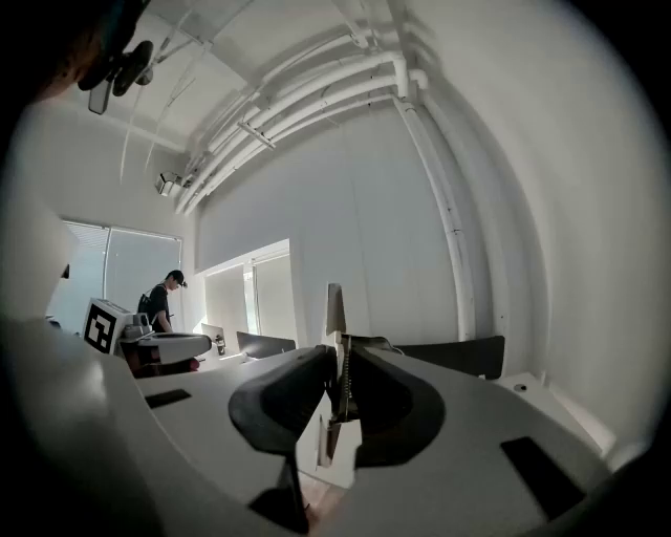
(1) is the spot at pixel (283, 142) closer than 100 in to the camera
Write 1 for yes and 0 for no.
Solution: 1
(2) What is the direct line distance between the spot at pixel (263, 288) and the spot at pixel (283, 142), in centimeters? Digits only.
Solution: 163
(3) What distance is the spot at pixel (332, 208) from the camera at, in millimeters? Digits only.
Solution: 1103
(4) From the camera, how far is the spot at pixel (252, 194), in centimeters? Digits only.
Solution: 156
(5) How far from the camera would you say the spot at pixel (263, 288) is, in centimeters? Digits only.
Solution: 158
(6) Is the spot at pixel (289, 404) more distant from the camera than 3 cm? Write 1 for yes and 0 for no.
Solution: 1
